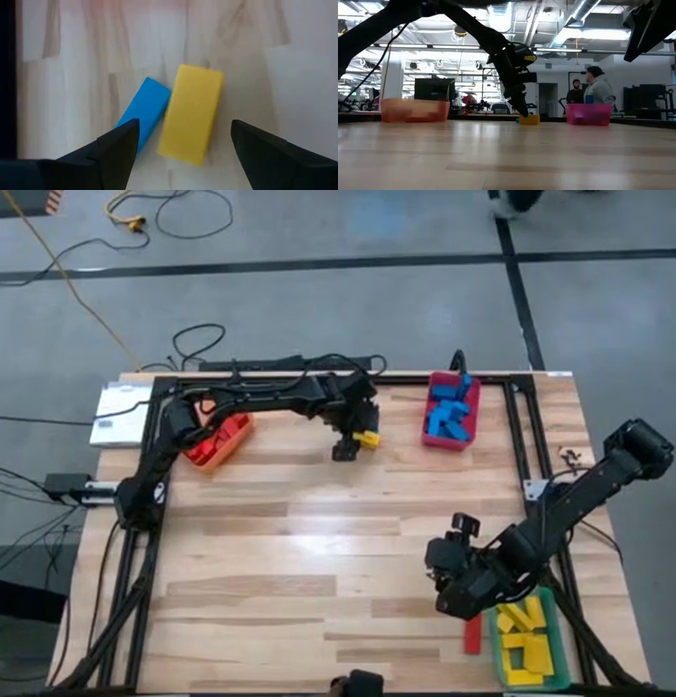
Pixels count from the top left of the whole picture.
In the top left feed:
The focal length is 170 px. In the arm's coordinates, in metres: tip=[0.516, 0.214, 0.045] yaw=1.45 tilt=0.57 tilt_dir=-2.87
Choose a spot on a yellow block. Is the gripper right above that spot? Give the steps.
Yellow block: at (190, 114)
Where the gripper would land: (186, 126)
Offset right in the picture ~ 0.003 m
Offset up in the picture ~ 0.007 m
Picture right, in the arm's axes = (cos(yaw), sin(yaw)) = (cos(1.45), sin(1.45)) = (0.121, 0.993)
Picture up, in the arm's axes = (-sin(yaw), cos(yaw)) = (-0.993, 0.121)
Move = offset right * picture right + offset up * picture up = 0.003 * (0.121, 0.993) + 0.007 * (-0.993, 0.121) = (-0.007, 0.004) m
Goal = tip + move = (0.516, 0.214) + (-0.007, 0.004) = (0.509, 0.218) m
Length of the move = sqrt((-0.007)**2 + 0.004**2) = 0.008 m
Lined up (within 0.02 m)? 0.008 < 0.02, so yes
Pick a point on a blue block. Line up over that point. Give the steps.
Blue block: at (143, 110)
Where the gripper would land: (186, 126)
Offset right in the picture ~ -0.033 m
Offset up in the picture ~ 0.011 m
Picture right, in the arm's axes = (cos(yaw), sin(yaw)) = (cos(1.45), sin(1.45)) = (0.121, 0.993)
Picture up, in the arm's axes = (-sin(yaw), cos(yaw)) = (-0.993, 0.121)
Move = offset right * picture right + offset up * picture up = -0.033 * (0.121, 0.993) + 0.011 * (-0.993, 0.121) = (-0.015, -0.031) m
Goal = tip + move = (0.516, 0.214) + (-0.015, -0.031) = (0.501, 0.183) m
Length of the move = sqrt((-0.015)**2 + (-0.031)**2) = 0.034 m
Lined up before moving (within 0.02 m)? 0.034 >= 0.02, so no
